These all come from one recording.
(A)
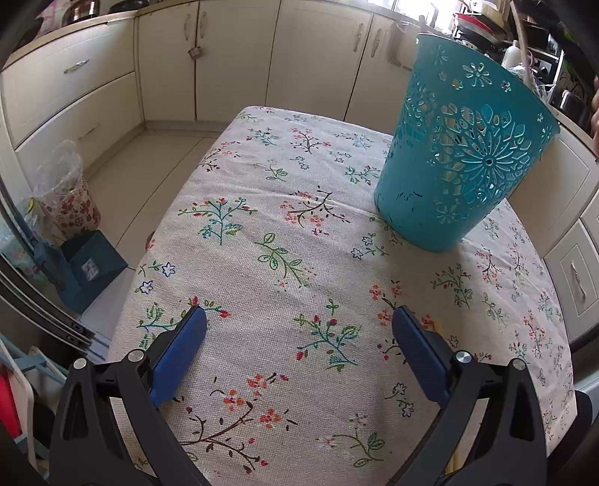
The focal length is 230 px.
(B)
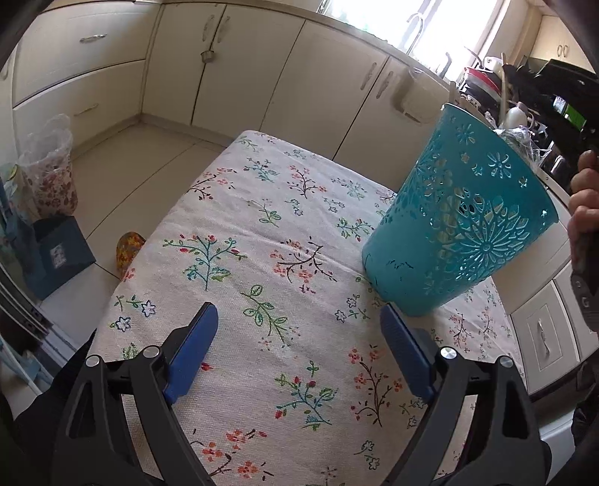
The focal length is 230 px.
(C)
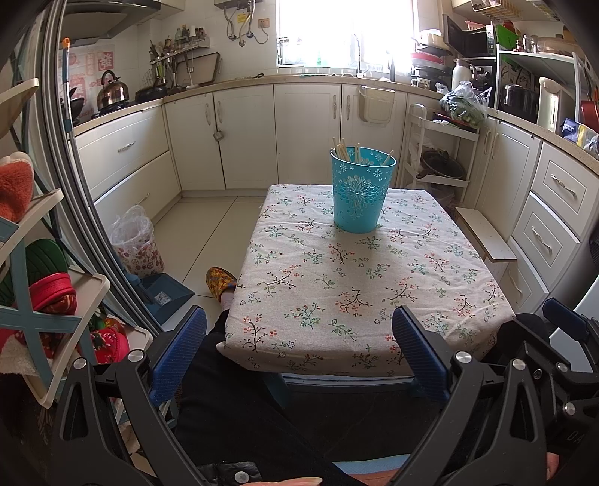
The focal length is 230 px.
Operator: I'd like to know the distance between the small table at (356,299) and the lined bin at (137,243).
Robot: The estimated distance from the lined bin at (137,243) to the small table at (356,299) is 888 mm.
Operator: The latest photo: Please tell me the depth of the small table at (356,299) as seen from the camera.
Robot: The distance from the camera to the small table at (356,299) is 347 mm.
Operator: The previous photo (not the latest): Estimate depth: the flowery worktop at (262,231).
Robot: The distance between the lens and the flowery worktop at (262,231) is 186 mm.
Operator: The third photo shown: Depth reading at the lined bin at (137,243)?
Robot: The estimated depth of the lined bin at (137,243) from the camera is 794 mm.
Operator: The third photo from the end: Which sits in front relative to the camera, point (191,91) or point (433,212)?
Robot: Of point (191,91) and point (433,212), the one in front from the camera's view is point (433,212).
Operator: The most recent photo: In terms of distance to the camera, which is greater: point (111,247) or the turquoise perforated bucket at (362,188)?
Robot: Of point (111,247) and the turquoise perforated bucket at (362,188), the one with the larger depth is point (111,247).
